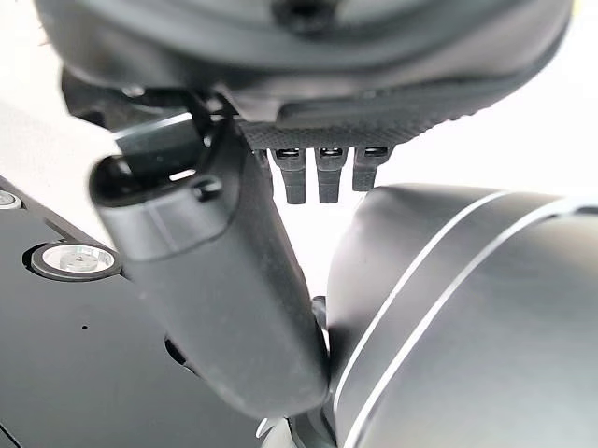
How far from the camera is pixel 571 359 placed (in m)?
0.048

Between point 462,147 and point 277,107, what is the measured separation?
1.724 feet

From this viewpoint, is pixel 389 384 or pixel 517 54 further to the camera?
pixel 389 384

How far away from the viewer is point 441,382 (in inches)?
2.50

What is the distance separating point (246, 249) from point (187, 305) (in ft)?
0.065

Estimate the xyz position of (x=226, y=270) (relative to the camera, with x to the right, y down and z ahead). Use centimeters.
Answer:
(-1.7, 0.9, 6.7)

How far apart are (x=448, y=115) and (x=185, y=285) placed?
0.072 metres

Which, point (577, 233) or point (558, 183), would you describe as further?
point (558, 183)

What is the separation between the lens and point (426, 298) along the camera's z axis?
0.077 metres

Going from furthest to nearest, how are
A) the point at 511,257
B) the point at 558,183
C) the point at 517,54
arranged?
the point at 558,183 → the point at 511,257 → the point at 517,54

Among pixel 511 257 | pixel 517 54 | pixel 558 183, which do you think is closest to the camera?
pixel 517 54

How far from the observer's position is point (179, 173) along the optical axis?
0.205 ft

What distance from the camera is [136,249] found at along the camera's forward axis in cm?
6.1

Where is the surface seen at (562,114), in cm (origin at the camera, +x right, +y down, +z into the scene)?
(41.7, -18.6, 43.8)

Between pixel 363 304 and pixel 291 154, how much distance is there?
0.076m

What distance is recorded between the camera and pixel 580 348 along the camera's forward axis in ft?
0.159

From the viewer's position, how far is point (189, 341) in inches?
2.94

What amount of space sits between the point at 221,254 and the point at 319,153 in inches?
3.85

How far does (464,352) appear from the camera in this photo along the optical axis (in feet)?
0.212

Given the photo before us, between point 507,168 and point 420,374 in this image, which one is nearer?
point 420,374

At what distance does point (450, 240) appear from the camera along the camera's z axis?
3.23 inches

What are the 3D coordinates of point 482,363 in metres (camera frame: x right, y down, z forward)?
(0.040, 0.028, 0.060)
